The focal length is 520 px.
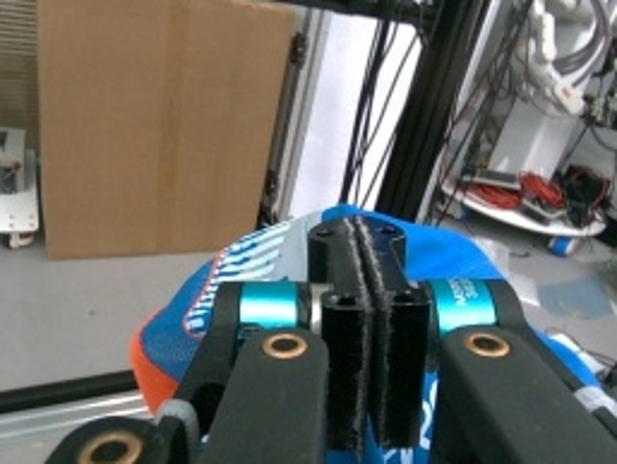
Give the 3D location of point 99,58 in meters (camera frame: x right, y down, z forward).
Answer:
(-0.594, -0.491, 1.475)

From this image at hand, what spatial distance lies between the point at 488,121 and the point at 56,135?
7.513 feet

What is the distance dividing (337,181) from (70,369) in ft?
3.720

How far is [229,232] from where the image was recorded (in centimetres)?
196.2

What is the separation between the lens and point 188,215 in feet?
6.077

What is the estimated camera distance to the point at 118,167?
1663mm

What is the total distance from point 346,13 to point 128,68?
788mm

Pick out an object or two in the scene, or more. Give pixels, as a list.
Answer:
- cap (253,265)

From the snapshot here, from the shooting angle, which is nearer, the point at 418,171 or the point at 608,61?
the point at 418,171

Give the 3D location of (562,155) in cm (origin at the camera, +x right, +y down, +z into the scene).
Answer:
(142.1, -42.8, 294.4)

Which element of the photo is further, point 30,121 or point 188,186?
point 30,121

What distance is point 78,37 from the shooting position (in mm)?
1425

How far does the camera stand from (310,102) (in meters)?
1.780

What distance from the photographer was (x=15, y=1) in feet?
6.098

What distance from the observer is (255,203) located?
1950 mm

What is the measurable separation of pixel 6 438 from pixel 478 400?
4.467 ft

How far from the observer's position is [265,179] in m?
2.003

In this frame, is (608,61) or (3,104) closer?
(3,104)
